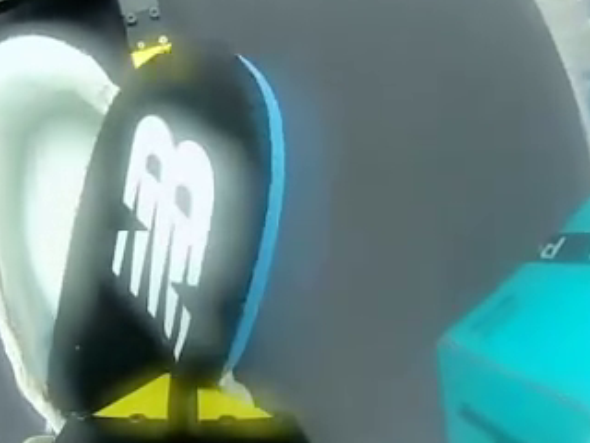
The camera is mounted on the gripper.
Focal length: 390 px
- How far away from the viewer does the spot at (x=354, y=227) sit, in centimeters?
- roughly 24.8 centimeters
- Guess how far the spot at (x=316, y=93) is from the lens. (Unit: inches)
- roughly 9.4 inches
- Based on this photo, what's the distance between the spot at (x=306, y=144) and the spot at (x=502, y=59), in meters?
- roughly 0.224 meters
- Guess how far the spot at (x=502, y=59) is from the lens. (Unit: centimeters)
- roughly 29.9 centimeters
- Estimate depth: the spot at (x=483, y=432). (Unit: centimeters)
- roughly 23.3 centimeters
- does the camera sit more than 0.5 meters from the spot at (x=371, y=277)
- no
